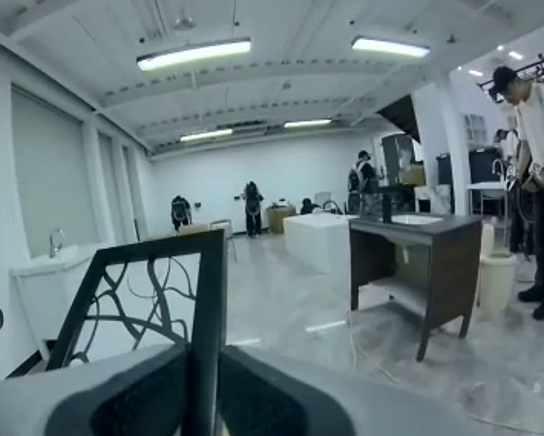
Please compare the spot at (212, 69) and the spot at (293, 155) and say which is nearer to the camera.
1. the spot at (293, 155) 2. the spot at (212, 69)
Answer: 2
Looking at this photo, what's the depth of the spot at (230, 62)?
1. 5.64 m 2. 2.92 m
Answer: 2
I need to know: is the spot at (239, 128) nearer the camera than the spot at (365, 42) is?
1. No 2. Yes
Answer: 1
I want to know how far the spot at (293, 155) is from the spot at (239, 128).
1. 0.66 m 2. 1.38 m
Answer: 2
